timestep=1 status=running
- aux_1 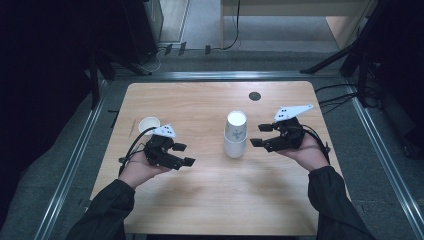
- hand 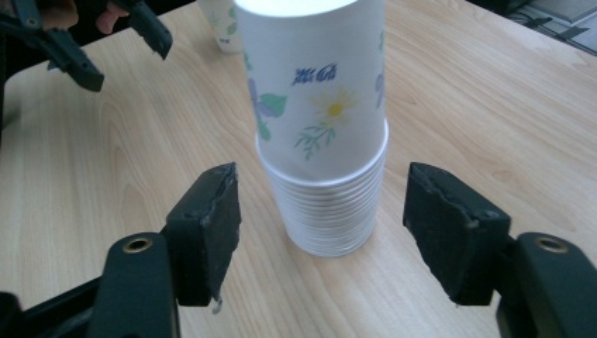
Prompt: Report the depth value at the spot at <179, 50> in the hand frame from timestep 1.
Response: around 428 mm

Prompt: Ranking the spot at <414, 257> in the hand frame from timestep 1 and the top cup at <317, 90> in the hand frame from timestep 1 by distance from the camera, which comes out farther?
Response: the spot at <414, 257> in the hand frame from timestep 1

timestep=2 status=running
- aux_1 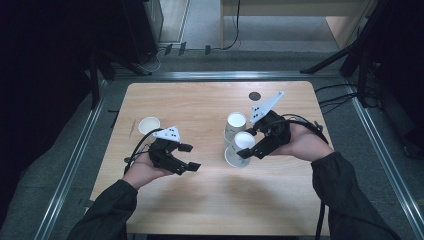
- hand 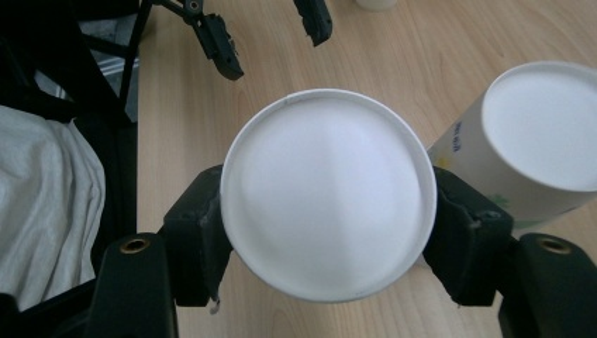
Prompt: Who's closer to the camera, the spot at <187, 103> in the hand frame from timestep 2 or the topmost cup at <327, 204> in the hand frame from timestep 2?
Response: the topmost cup at <327, 204> in the hand frame from timestep 2

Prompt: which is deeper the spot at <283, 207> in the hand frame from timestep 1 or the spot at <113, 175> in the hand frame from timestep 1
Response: the spot at <113, 175> in the hand frame from timestep 1

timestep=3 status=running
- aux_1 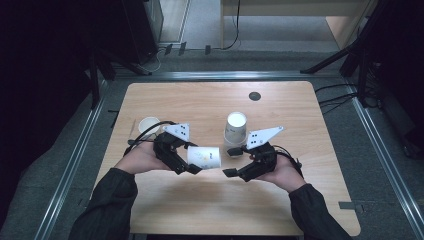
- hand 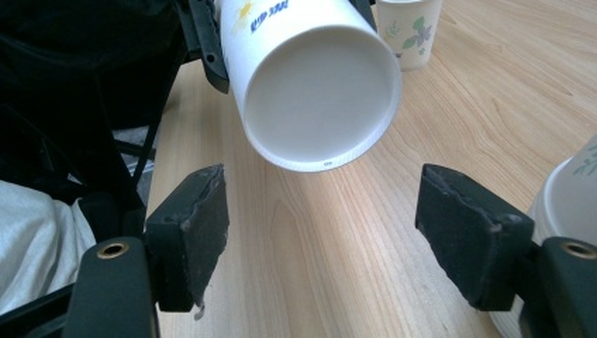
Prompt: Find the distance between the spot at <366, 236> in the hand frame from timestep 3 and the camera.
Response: around 228 mm

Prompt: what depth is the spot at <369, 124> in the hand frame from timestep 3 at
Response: around 117 mm

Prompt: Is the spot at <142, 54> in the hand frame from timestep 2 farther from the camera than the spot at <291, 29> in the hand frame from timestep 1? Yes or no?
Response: yes

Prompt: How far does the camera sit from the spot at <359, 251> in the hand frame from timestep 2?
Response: around 77 mm

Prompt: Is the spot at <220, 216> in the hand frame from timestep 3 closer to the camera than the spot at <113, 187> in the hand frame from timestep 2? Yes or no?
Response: yes

